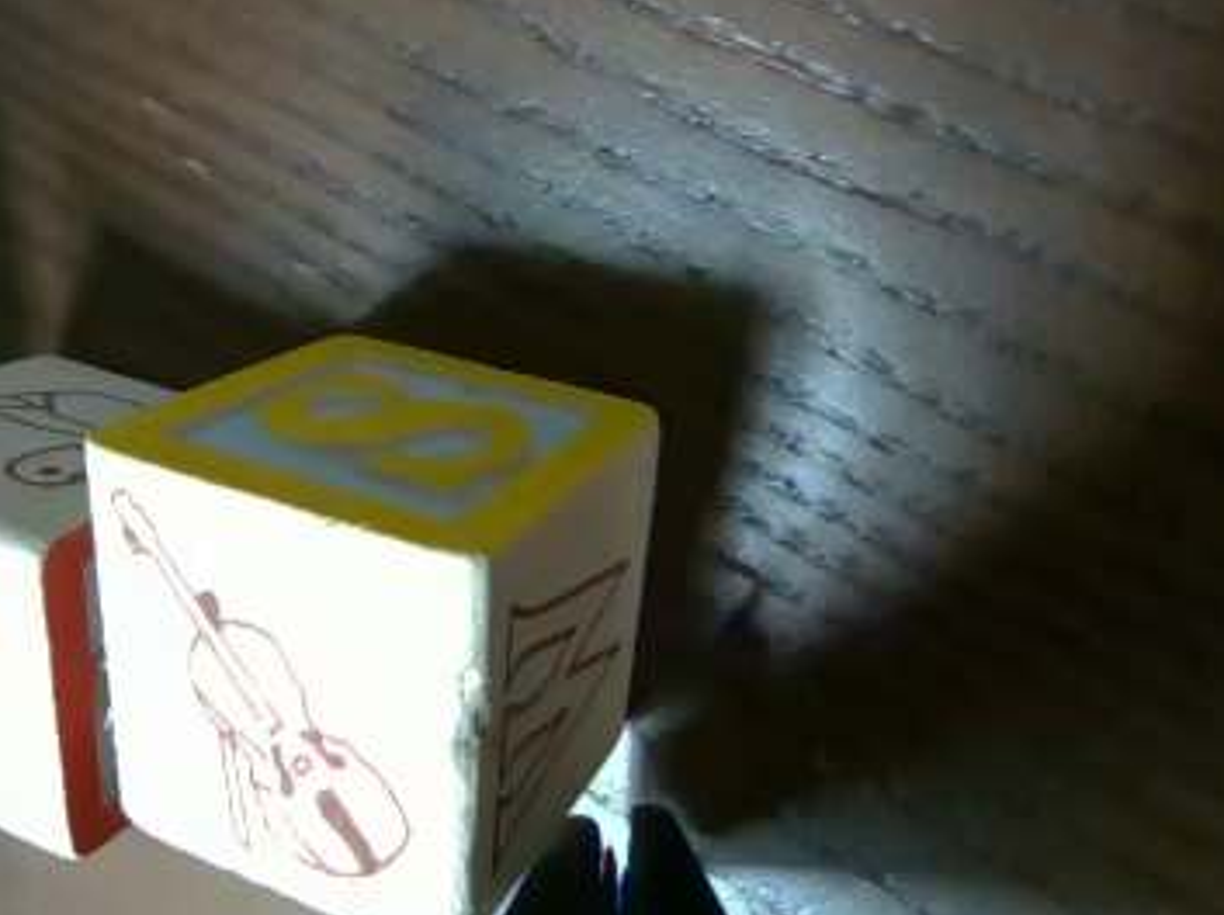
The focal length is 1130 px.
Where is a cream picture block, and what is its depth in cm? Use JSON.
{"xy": [376, 504], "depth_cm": 6.5}
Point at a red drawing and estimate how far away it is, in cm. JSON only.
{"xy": [306, 788], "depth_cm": 7.2}
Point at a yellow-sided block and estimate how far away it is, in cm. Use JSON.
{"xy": [421, 445], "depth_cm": 7.3}
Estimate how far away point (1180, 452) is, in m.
0.07
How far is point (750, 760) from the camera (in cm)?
9.4
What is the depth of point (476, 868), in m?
0.07
